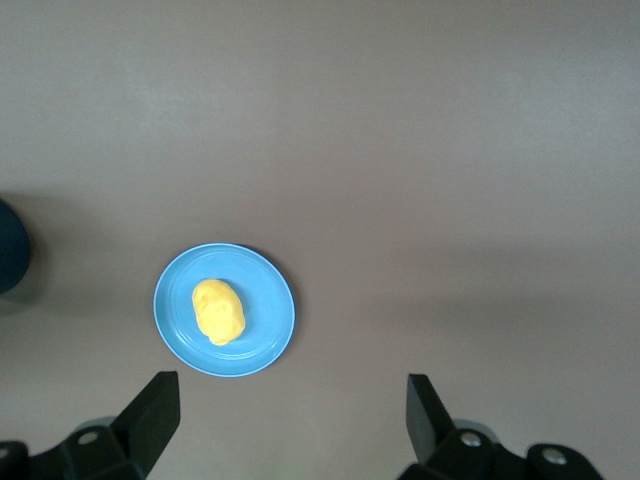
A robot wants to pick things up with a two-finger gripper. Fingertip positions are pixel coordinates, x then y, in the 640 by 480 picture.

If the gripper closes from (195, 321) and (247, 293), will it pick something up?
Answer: Yes

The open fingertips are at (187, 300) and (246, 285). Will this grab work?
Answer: Yes

